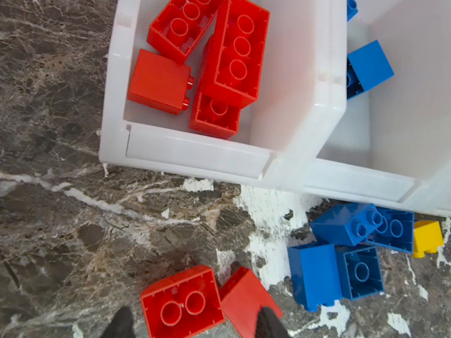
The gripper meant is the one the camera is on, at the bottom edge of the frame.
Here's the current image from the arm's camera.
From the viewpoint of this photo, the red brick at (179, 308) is 7.2 in away.
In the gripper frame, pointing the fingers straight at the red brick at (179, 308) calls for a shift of 0.3 in left and 2.9 in down.
